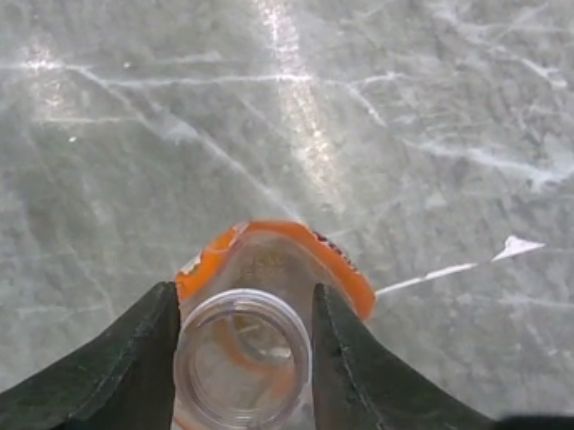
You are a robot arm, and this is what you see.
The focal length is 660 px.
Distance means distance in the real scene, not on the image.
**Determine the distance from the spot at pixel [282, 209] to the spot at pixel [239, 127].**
5.0 cm

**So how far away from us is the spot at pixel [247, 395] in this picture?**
16.5 cm

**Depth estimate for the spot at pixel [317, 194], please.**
35.1 cm

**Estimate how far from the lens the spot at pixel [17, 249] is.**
35.3 cm

